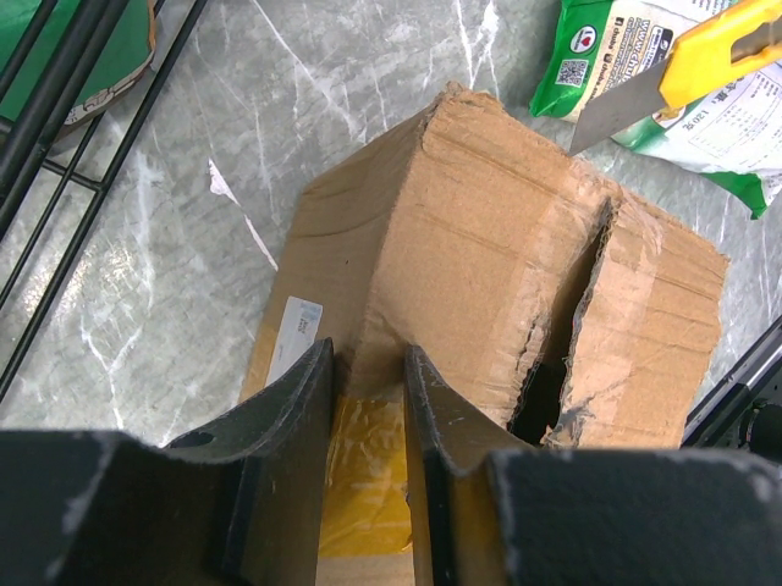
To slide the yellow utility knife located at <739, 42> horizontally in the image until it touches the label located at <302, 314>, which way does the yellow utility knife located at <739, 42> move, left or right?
Left.

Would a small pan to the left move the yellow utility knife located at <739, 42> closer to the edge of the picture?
Yes.

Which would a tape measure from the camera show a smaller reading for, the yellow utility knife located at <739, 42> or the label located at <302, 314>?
The yellow utility knife.

